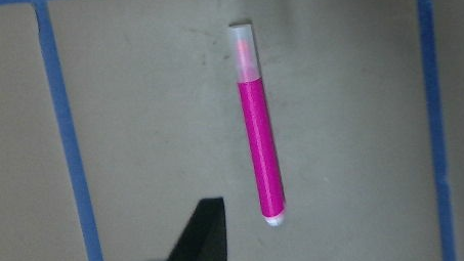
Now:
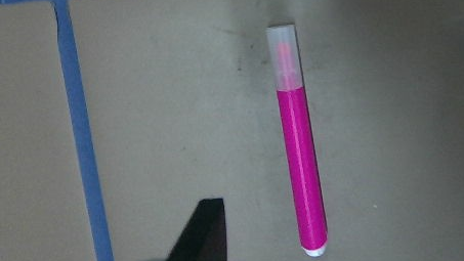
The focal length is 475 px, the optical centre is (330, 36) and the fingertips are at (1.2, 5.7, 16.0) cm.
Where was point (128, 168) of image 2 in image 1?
[106, 148]
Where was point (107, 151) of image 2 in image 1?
[87, 134]
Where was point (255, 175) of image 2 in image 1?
[220, 155]
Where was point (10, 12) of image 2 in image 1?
out of view
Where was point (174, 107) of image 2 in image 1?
[146, 96]
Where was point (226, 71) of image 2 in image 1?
[192, 65]
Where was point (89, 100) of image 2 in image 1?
[70, 92]
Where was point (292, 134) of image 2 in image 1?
[252, 120]
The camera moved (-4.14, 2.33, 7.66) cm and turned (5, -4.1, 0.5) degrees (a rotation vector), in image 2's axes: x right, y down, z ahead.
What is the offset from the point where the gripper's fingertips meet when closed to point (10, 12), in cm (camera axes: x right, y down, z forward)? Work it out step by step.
Match in image 1: out of view, so can't triangulate
Estimated depth ≈ 26.2 cm
Right of the camera = (x - centre x) · depth / focal length = (10 - 330) · 26.2 / 475 = -17.7 cm
Down from the camera = (y - centre y) · depth / focal length = (12 - 36) · 26.2 / 475 = -1.3 cm
From the fingertips = (right, down, depth) - fingertips = (-17.7, -1.3, 26.2) - (1.2, 5.7, 16.0) = (-18.9, -7.0, 10.2) cm
If I closed now, would that point be between the fingertips? no
